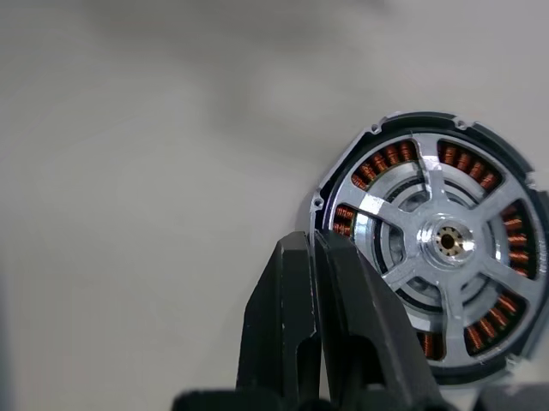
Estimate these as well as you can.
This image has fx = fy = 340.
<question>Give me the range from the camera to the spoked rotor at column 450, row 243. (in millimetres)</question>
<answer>Depth: 115 millimeters.</answer>
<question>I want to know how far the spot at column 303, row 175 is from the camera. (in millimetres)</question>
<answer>About 135 millimeters.</answer>
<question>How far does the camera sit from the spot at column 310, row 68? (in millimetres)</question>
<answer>Close to 145 millimeters.</answer>
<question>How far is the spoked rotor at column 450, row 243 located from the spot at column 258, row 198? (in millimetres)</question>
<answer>Close to 70 millimeters.</answer>
